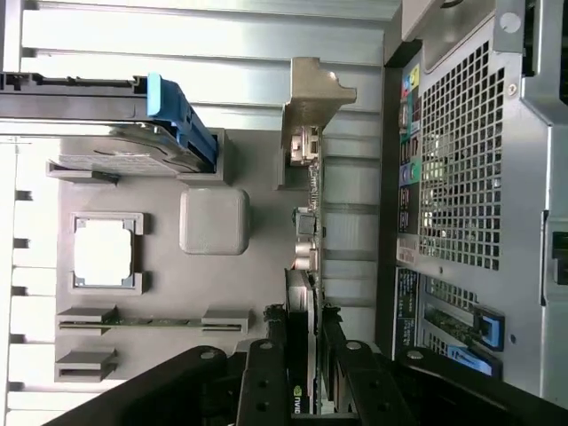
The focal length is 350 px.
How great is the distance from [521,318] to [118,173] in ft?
0.870

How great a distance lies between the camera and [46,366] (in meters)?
0.288

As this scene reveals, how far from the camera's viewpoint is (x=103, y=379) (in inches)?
10.36

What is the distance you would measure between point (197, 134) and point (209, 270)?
0.430ft

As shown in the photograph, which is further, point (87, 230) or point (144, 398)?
point (87, 230)

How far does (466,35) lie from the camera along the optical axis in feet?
0.626

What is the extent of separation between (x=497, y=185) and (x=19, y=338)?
363 mm

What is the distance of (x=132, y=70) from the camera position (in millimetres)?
293

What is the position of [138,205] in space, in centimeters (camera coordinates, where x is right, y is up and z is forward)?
(-11.7, 1.0, 28.2)

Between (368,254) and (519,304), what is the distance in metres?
0.156

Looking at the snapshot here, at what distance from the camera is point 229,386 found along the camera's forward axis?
0.098 meters

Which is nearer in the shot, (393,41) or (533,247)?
(533,247)

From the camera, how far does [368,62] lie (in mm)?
294

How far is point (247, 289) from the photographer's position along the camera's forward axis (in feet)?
0.939

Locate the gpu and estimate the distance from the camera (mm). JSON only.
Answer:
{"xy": [303, 267], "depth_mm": 159}

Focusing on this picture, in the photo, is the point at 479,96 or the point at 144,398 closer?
the point at 144,398

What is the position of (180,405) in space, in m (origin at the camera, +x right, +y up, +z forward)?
(-0.027, -0.049, 0.090)

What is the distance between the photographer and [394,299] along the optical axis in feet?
0.907
